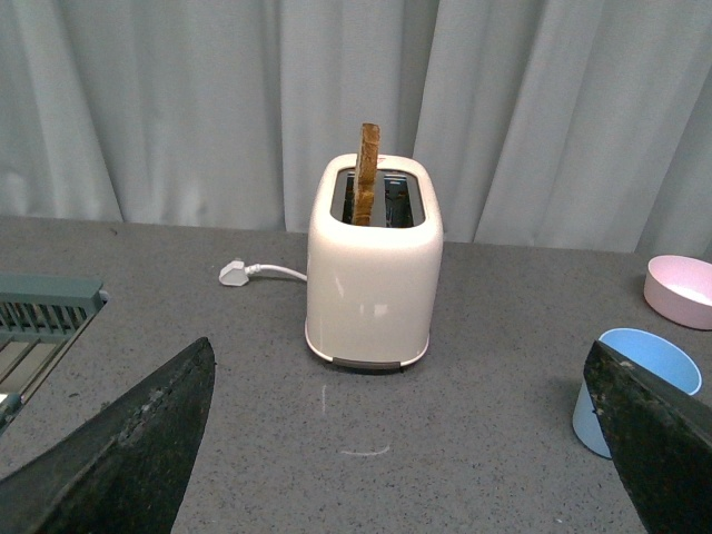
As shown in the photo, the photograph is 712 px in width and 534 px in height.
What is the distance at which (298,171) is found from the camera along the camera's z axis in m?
0.665

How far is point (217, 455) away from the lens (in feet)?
1.276

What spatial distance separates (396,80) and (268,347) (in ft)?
1.252

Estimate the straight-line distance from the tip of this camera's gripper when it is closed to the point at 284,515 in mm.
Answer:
309

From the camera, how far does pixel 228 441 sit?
40.1 centimetres

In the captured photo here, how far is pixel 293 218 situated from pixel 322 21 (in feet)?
0.936

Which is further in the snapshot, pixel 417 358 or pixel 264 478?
pixel 417 358

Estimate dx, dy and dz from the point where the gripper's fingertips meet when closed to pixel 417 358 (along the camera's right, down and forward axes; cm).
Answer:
(5.7, 7.4, 37.9)

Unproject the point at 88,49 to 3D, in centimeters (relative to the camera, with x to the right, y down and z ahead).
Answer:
(-36.2, -30.4, 59.7)

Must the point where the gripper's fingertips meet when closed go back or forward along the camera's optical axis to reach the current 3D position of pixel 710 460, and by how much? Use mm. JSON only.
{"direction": "back", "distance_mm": 33}

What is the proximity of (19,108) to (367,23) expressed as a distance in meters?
0.520

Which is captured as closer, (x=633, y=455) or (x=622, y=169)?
(x=633, y=455)

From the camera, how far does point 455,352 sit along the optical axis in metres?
0.512

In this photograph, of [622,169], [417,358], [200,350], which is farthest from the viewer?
[622,169]

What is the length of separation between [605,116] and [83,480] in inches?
27.88

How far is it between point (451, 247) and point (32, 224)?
0.691 m

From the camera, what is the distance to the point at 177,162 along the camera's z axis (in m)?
0.683

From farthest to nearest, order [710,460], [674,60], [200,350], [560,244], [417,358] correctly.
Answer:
[560,244] > [674,60] > [417,358] > [200,350] > [710,460]

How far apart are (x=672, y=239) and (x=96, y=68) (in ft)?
2.995

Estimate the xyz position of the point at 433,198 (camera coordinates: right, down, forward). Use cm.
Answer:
(8.1, -7.8, 46.0)

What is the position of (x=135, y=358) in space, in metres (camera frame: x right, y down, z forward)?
(-0.240, 0.093, 0.483)

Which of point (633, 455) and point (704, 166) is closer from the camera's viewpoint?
point (633, 455)

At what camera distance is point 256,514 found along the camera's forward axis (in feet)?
1.141

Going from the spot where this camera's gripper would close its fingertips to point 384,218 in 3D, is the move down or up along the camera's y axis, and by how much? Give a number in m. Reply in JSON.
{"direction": "up", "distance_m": 0.069}

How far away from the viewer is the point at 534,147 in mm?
624

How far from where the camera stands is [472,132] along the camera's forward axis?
2.061ft

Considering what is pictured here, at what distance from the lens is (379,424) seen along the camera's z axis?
425 millimetres
